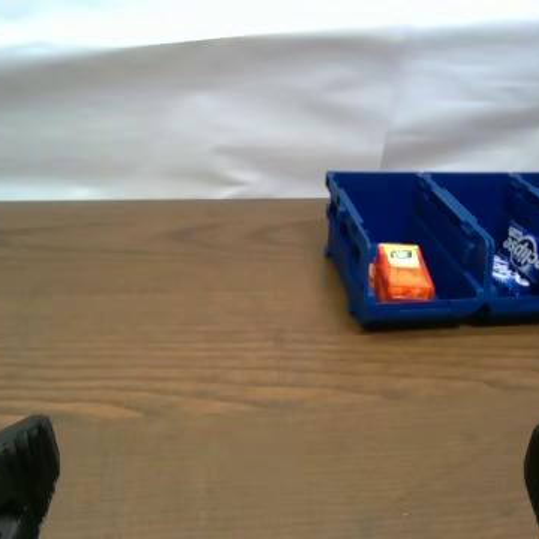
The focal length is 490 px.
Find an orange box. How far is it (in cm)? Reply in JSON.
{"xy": [400, 276], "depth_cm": 39.0}
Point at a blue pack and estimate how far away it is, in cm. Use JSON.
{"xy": [536, 256], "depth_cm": 44.2}
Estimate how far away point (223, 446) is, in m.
0.30
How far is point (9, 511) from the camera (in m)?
0.09
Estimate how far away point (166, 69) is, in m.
0.52
